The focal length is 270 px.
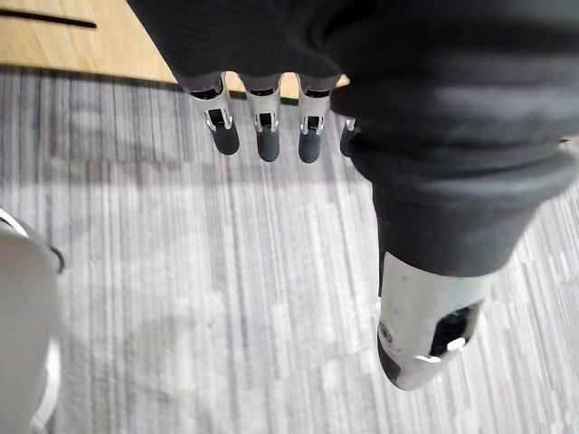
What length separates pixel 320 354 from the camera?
25.42 inches

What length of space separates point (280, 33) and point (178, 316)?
0.583m

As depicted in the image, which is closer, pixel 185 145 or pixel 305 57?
pixel 305 57

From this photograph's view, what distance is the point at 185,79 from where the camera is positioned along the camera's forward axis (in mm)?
107

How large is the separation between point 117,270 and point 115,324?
98mm

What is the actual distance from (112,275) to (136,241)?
74 mm

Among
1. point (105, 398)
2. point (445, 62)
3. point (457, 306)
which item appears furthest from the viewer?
point (105, 398)

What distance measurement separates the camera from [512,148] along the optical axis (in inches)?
2.07

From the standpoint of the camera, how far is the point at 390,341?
0.093 meters

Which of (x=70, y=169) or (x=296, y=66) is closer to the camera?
(x=296, y=66)

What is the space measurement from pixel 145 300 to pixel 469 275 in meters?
0.591

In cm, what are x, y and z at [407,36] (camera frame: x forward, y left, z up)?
(4.6, -1.8, 3.2)

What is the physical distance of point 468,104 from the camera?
0.154ft

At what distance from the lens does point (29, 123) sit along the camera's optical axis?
1.700 ft

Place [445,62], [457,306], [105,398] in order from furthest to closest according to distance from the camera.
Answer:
1. [105,398]
2. [457,306]
3. [445,62]

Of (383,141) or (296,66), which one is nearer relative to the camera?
(383,141)

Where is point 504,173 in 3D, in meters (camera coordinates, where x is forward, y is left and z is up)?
(0.056, -0.042, 0.011)

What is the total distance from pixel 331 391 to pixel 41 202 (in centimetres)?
71.4

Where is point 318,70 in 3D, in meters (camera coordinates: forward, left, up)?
(0.088, -0.007, 0.050)

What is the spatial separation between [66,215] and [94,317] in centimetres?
19.8

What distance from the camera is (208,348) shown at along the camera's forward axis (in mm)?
558

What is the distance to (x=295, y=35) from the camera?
0.064 m

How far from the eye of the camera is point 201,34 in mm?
77
